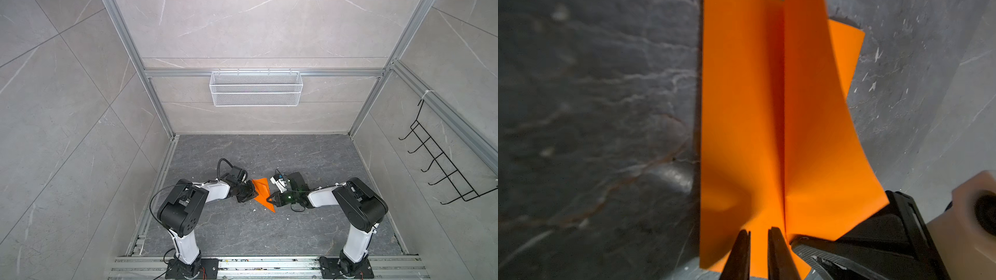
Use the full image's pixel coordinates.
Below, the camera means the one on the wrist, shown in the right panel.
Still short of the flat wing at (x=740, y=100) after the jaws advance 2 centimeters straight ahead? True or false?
false
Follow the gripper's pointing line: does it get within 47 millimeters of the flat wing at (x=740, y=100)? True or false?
false
